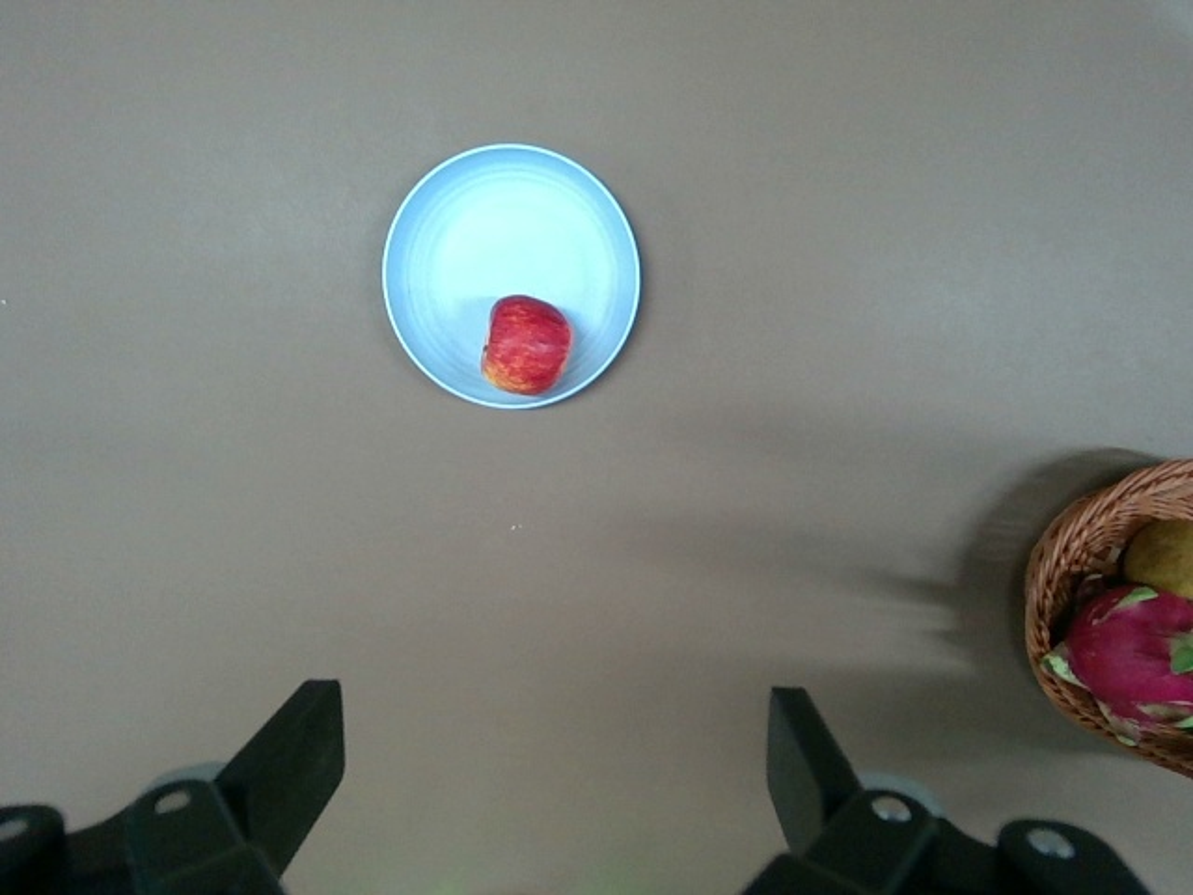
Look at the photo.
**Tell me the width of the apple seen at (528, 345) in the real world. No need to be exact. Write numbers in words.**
Six centimetres

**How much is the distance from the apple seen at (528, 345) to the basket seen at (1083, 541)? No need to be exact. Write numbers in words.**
Forty-nine centimetres

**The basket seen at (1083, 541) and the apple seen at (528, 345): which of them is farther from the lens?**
The basket

